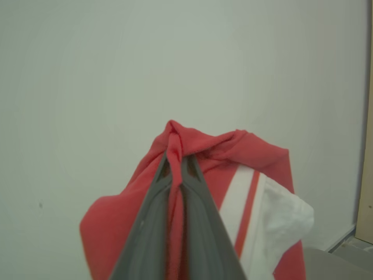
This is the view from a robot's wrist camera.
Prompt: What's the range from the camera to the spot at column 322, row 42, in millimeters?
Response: 670 millimeters

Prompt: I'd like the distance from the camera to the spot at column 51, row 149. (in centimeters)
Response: 32.8 centimeters

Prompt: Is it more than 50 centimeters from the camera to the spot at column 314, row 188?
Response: yes

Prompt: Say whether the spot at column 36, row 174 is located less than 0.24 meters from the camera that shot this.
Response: no

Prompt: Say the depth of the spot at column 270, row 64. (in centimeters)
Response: 56.5 centimeters

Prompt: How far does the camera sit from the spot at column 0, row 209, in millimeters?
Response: 286 millimeters

